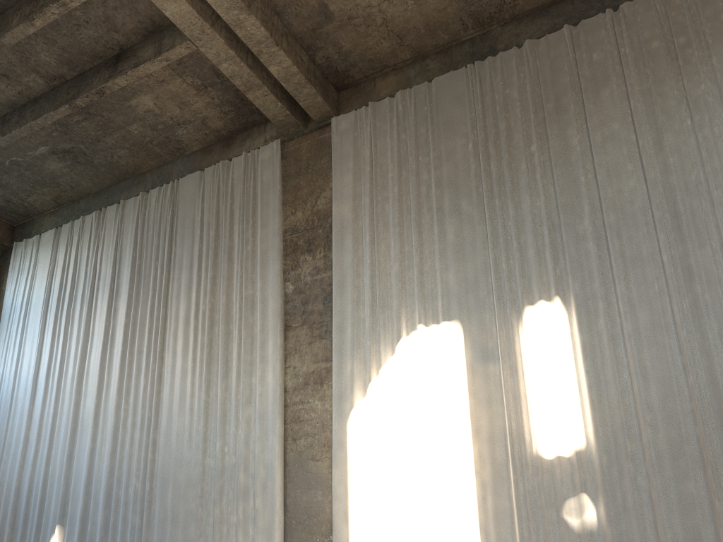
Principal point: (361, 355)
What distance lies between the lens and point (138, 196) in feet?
42.7

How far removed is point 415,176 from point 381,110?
160 cm

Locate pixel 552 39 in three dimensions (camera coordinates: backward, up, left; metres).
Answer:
(-9.24, 4.69, -2.84)

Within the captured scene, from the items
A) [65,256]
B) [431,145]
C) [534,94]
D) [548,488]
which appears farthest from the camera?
[65,256]

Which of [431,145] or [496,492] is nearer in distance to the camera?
[496,492]

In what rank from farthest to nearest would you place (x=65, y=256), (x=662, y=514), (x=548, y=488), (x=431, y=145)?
(x=65, y=256)
(x=431, y=145)
(x=548, y=488)
(x=662, y=514)

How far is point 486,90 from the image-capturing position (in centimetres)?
952

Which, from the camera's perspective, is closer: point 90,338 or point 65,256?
point 90,338

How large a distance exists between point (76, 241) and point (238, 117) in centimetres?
471

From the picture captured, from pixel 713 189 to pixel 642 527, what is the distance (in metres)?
4.14

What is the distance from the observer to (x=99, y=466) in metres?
11.2

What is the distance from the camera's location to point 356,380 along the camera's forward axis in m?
9.18

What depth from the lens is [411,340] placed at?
898 cm

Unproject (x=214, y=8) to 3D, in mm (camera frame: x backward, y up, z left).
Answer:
(-8898, 4965, 2111)

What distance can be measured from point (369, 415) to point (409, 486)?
1.17 metres

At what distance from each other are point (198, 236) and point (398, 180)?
417cm

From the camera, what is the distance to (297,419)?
9.69 m

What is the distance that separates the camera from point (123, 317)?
12065 millimetres

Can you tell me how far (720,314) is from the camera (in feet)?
23.3

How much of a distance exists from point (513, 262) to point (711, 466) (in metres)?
3.53

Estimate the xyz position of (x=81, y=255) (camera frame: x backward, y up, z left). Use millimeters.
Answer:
(-13297, 2124, 6000)

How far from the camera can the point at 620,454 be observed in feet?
23.7

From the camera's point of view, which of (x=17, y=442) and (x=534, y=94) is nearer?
(x=534, y=94)
